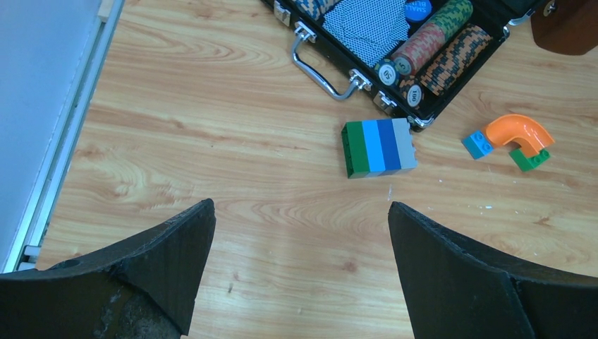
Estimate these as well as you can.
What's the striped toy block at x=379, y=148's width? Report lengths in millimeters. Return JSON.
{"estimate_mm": 82}
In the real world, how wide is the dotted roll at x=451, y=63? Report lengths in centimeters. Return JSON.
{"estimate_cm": 3.8}
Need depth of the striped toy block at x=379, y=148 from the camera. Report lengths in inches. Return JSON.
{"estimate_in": 14.3}
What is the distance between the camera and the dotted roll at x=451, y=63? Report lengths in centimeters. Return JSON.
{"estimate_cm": 39.0}
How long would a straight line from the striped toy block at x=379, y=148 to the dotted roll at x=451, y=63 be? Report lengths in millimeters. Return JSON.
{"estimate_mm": 154}
